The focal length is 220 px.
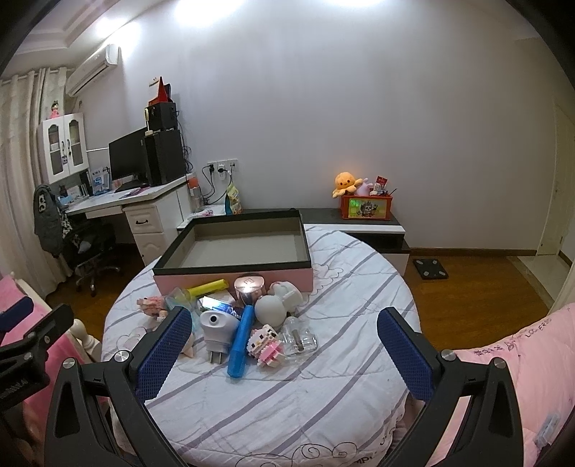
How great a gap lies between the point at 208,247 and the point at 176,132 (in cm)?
127.9

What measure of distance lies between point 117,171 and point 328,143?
1.742 metres

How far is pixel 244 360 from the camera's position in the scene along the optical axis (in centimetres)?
24.1

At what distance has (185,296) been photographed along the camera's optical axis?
31.5 centimetres

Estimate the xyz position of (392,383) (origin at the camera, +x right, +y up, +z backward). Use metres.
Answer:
(0.125, -0.156, -0.195)

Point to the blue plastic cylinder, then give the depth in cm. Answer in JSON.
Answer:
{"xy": [239, 345], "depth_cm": 24.7}

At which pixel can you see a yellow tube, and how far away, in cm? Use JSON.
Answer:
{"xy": [208, 287], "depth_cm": 33.3}

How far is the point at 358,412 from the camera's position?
0.174 metres

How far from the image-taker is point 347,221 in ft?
4.393

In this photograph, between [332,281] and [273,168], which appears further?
[273,168]

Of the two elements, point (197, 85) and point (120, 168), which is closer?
point (197, 85)

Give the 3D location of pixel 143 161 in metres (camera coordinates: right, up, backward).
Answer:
(-1.086, 0.658, -1.384)

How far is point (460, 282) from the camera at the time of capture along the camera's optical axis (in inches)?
49.82

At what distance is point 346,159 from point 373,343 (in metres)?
1.384

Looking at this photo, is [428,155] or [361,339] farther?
[428,155]

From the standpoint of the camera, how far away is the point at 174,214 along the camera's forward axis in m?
1.343

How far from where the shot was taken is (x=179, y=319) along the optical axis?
0.092 meters

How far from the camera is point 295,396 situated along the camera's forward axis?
7.94 inches

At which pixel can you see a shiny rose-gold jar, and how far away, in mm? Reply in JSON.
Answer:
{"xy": [248, 289], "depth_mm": 307}

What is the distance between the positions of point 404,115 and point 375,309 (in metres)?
1.489
